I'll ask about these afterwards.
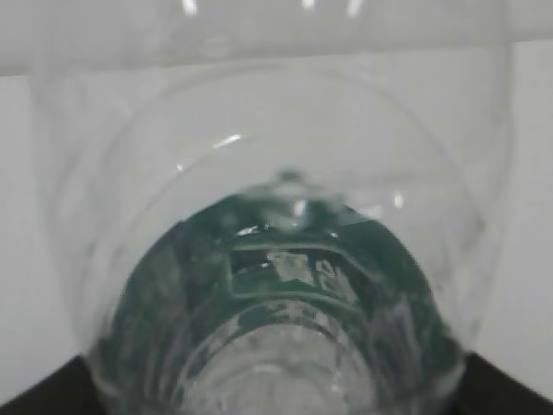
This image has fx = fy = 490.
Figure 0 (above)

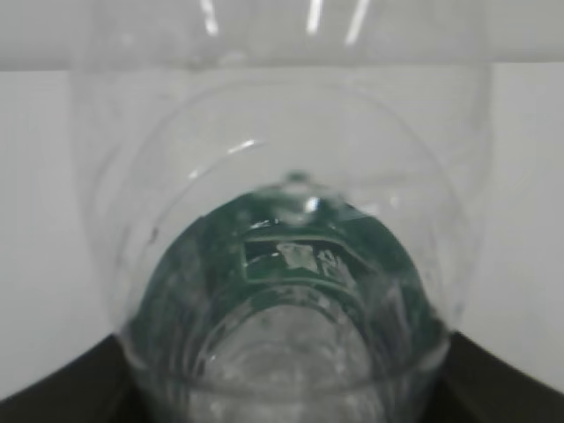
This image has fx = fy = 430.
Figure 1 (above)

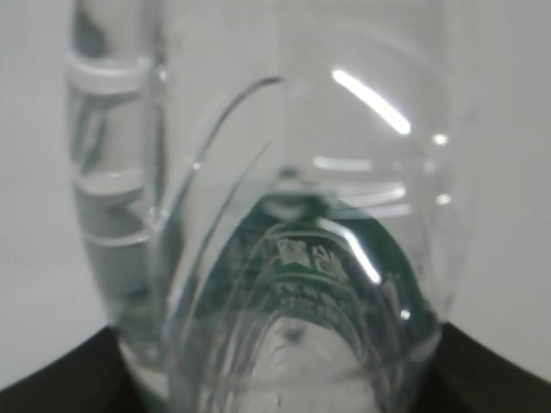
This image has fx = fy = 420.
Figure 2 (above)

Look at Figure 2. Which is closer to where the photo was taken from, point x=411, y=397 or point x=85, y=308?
point x=411, y=397

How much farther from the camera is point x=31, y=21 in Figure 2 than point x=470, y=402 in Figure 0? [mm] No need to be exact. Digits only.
199

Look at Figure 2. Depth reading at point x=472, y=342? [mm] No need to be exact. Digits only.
77

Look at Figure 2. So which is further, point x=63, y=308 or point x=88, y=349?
point x=63, y=308

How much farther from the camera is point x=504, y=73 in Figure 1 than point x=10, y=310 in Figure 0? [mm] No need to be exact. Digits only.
95

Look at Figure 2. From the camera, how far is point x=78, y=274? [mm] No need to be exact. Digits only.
346

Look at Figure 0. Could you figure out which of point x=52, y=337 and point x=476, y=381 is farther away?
point x=52, y=337

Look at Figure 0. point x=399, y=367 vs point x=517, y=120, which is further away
point x=517, y=120

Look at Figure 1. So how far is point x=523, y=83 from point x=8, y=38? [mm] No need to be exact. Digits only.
434

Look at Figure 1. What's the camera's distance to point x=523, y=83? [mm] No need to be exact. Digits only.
322

